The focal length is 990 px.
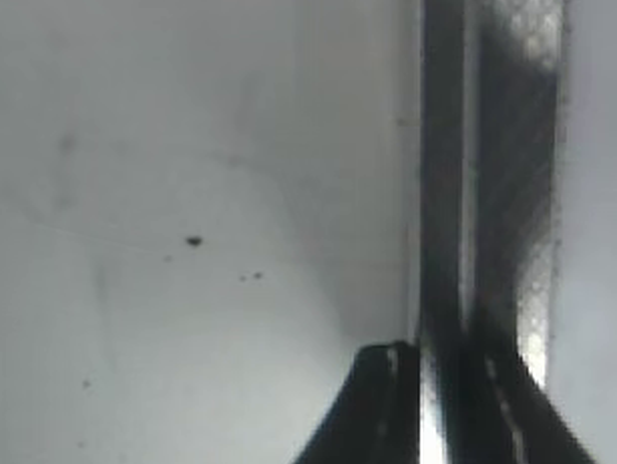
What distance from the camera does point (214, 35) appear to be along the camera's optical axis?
112 mm

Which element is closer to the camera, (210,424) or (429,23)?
(429,23)

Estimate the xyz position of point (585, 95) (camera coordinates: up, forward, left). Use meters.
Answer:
(0.016, 0.110, -0.032)

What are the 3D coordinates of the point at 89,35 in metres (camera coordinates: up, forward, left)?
(0.022, 0.113, 0.025)

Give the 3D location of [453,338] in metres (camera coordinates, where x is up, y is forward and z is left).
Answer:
(-0.013, 0.123, -0.018)

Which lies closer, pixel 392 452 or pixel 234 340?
pixel 392 452

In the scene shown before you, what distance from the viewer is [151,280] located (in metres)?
0.125

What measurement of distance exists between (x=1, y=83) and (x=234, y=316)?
0.128 ft

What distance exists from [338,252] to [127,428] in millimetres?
37

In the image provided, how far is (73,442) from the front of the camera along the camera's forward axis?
0.135m

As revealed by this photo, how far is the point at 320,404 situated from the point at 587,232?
0.136 feet

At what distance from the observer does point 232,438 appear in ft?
0.439

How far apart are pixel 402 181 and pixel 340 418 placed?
0.032 metres

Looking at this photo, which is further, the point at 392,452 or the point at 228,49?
the point at 228,49

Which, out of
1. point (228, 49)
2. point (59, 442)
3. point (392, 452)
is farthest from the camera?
point (59, 442)

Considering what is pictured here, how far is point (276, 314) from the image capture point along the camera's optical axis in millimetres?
126

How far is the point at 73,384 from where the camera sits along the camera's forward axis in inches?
5.17

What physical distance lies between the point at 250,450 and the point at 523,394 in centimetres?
4.6

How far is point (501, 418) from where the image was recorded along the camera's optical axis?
0.097 metres

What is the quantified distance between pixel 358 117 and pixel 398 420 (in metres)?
0.036

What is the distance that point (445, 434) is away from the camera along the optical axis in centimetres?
12.8

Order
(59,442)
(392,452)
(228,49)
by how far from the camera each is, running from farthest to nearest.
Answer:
(59,442)
(228,49)
(392,452)

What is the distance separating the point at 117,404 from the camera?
0.434 feet
